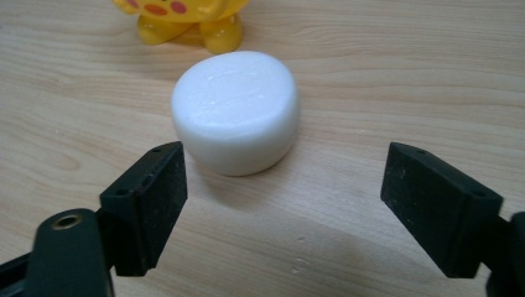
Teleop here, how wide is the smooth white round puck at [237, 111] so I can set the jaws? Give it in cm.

5.8 centimeters

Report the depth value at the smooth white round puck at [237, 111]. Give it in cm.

12.2 centimeters

